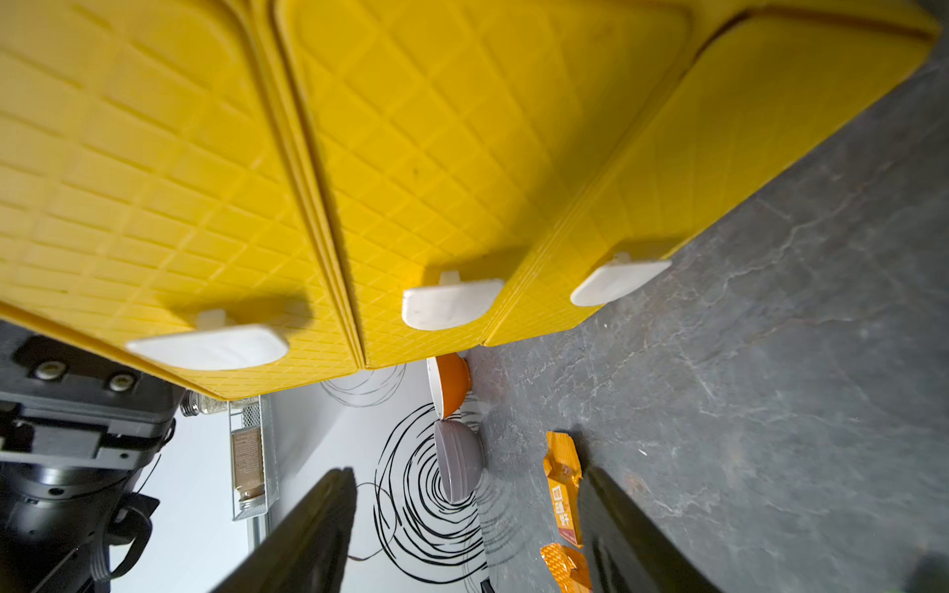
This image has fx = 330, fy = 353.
**How much should the end effector move right or left, up or down, and forward or back to get to the orange pkt at pixel (563, 493)? Roughly is fine.**
0.08 m right, 0.16 m down, 0.11 m forward

